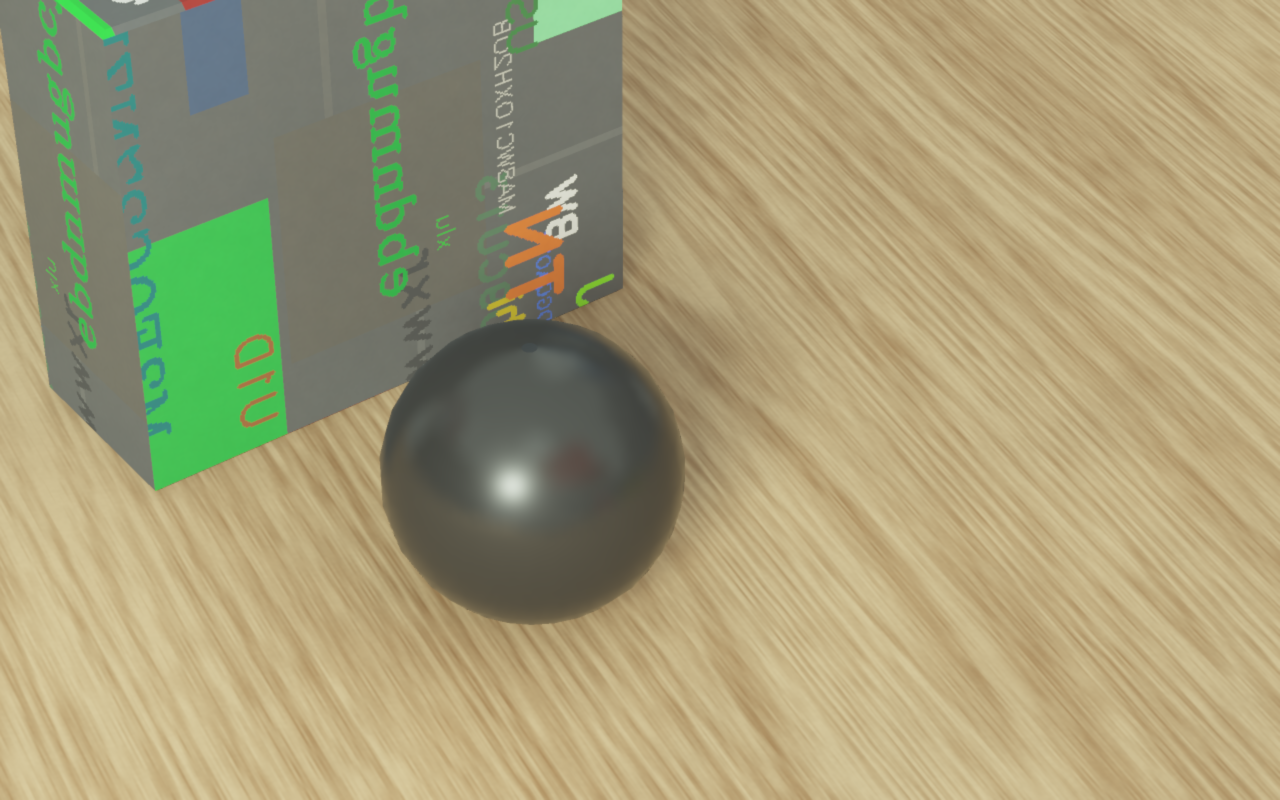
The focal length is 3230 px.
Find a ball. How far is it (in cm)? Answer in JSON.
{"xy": [532, 471], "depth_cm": 40.2}
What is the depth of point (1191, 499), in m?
0.449
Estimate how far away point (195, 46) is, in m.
0.414
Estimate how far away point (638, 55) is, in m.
0.543
